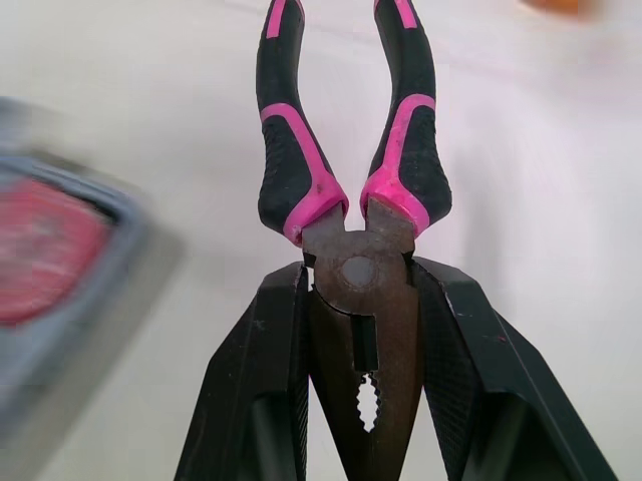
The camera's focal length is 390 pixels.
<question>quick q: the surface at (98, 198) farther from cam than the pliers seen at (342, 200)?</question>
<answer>yes</answer>
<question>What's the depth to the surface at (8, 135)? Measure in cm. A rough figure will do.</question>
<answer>19 cm</answer>
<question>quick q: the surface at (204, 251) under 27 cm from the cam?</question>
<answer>yes</answer>
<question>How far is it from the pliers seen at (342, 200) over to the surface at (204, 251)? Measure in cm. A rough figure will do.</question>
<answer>10 cm</answer>
